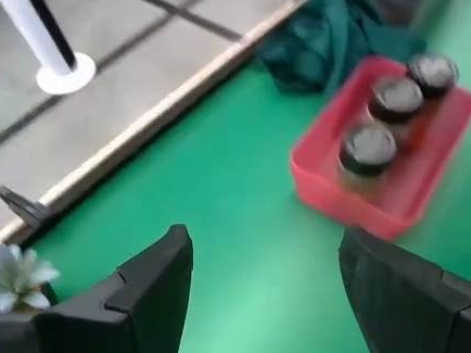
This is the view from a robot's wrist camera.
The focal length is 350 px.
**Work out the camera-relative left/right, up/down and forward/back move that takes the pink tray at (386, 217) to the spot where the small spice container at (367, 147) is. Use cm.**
left 2, up 6 and back 1

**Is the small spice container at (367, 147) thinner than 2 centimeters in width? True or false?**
False.

